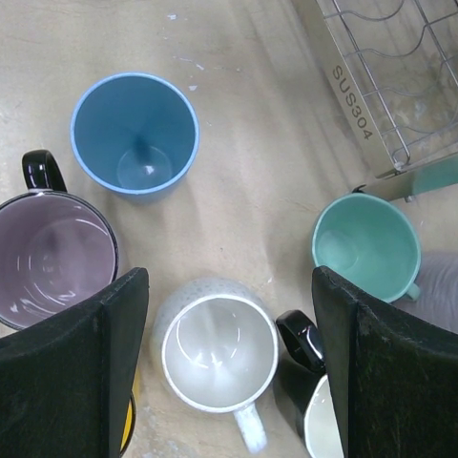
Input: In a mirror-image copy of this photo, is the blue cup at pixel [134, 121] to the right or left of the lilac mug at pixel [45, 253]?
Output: Left
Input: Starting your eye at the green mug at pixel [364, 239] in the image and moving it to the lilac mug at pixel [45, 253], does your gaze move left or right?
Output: Left
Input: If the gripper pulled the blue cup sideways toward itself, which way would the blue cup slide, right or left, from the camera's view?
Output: Right
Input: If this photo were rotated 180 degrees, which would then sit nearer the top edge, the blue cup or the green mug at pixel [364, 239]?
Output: The green mug
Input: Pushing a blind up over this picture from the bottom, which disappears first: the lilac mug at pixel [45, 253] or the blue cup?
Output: The lilac mug
